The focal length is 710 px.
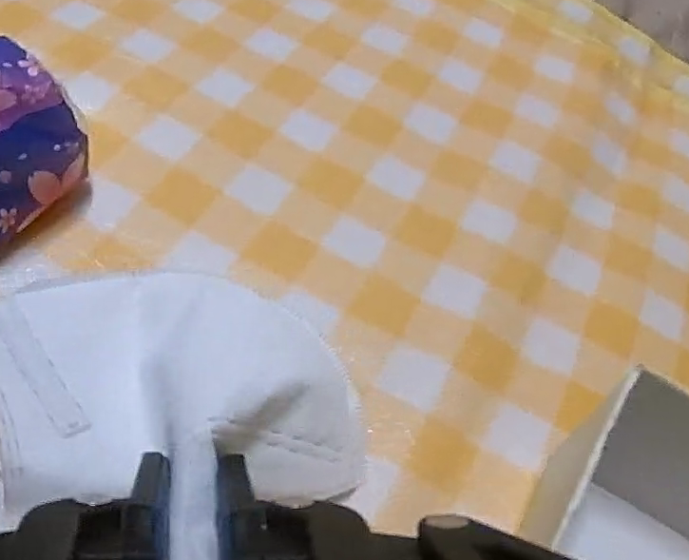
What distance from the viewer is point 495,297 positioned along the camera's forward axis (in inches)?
9.55

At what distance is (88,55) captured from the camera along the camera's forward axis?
0.267 metres

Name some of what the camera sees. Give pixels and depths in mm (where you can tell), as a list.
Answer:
- white box [687,473]: 179 mm
- white face mask [174,359]

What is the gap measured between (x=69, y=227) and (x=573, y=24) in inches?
11.31

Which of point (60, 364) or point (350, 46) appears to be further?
point (350, 46)

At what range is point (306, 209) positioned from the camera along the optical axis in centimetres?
24.8

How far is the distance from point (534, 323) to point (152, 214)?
135mm

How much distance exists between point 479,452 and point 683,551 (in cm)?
7.5

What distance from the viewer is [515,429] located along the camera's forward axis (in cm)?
21.2

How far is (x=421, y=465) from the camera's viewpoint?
198mm

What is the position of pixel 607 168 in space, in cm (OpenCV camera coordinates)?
(11.8, -4.8, 29.8)

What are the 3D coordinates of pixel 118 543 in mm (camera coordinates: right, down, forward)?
(-30, 36, 88)

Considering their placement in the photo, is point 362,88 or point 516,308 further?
point 362,88

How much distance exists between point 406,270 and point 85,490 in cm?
13.8

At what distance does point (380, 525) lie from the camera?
0.184 m

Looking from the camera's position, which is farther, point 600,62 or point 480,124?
point 600,62

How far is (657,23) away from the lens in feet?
1.318

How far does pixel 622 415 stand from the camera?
0.585 feet
